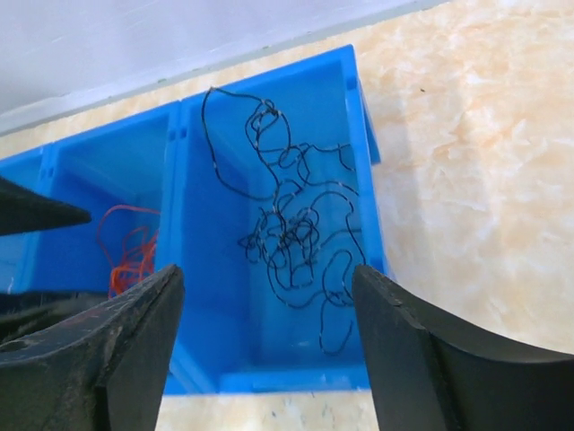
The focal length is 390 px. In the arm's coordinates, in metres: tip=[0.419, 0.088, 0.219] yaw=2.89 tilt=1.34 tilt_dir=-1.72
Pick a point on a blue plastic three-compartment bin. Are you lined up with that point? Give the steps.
Blue plastic three-compartment bin: pixel (138, 162)
Where the gripper would land if it went straight down: (366, 343)
Offset right in the picture ≈ -0.205 m
Offset up in the picture ≈ 0.181 m
Picture right, in the arm's axes = (cos(yaw), sin(yaw)) = (cos(2.89), sin(2.89)) = (-0.969, 0.249)
Picture up, in the arm's axes = (-sin(yaw), cos(yaw)) = (-0.249, -0.969)
Move = offset right × picture right + offset up × picture up = -0.205 × (-0.969, 0.249) + 0.181 × (-0.249, -0.969) = (0.154, -0.226) m
Goal = tip + move = (0.419, 0.088) + (0.154, -0.226) = (0.573, -0.138) m
Length of the move = √(0.154² + (-0.226)²) = 0.273 m
Lined up (within 0.02 m)? 0.273 ≥ 0.02, so no
